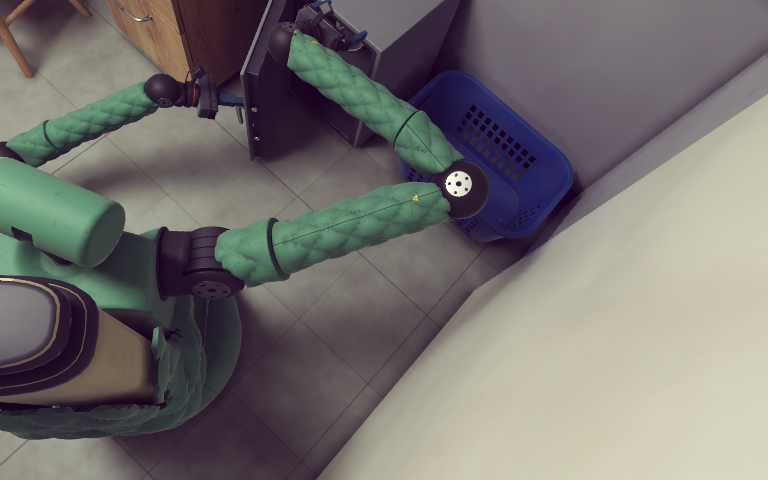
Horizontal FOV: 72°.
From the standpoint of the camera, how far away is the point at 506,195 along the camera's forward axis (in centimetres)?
196.7

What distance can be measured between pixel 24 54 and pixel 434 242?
1556 millimetres

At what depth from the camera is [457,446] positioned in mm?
681

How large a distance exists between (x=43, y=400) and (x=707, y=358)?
942 millimetres

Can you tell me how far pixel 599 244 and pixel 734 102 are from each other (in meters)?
0.515

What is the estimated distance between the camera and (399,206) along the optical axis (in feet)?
3.335

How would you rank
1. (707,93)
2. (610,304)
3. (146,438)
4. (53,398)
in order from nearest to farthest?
(610,304), (53,398), (707,93), (146,438)

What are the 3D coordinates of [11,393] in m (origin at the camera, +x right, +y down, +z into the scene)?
(-0.451, 0.186, 0.634)

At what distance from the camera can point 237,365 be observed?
5.267 ft

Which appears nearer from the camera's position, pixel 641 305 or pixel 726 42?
pixel 641 305

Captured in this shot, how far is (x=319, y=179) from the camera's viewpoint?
185.3cm

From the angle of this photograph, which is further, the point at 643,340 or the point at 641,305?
the point at 641,305

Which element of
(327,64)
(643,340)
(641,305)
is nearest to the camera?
(643,340)

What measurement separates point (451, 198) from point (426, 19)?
2.430ft

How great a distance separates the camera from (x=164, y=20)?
152.1cm

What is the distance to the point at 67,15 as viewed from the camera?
1.878 meters

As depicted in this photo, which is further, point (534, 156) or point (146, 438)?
point (534, 156)

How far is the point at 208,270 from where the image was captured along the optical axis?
1.050 metres

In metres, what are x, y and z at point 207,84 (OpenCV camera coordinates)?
(-0.486, -0.428, 1.443)

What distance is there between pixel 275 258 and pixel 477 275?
964mm

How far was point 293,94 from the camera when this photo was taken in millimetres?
1943

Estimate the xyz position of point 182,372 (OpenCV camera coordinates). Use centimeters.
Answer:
(-43.3, 28.5, 112.7)

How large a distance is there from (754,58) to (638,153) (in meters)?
0.393
